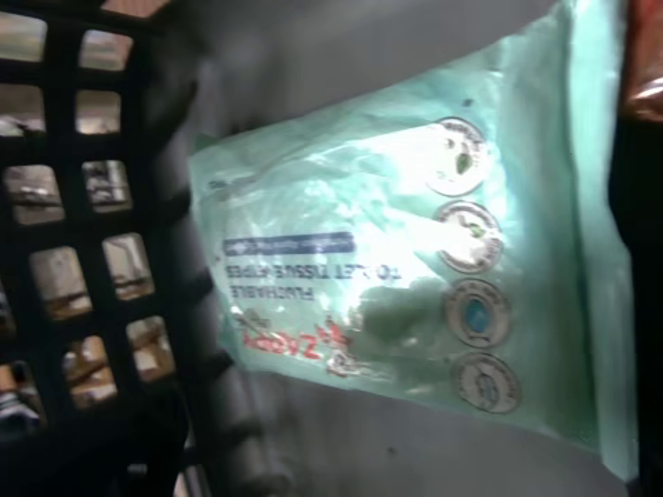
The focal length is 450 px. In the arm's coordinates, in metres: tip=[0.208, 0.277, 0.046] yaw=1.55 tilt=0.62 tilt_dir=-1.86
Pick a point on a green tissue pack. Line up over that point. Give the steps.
Green tissue pack: at (392, 249)
Going straight down, the gripper lands at: (415, 385)
Gap right in the picture ~ -0.007 m
Gap up in the picture ~ 0.032 m
Picture right, in the arm's axes = (cos(yaw), sin(yaw)) = (cos(1.55), sin(1.55)) = (0.021, 1.000)
Picture up, in the arm's axes = (-sin(yaw), cos(yaw)) = (-1.000, 0.021)
Move = gap right * picture right + gap up * picture up = -0.007 * (0.021, 1.000) + 0.032 * (-1.000, 0.021) = (-0.032, -0.006) m
Goal = tip + move = (0.208, 0.277) + (-0.032, -0.006) = (0.176, 0.271) m
Distance to move = sqrt((-0.032)**2 + (-0.006)**2) = 0.033 m
Lined up already (within 0.02 m)? 0.033 >= 0.02, so no
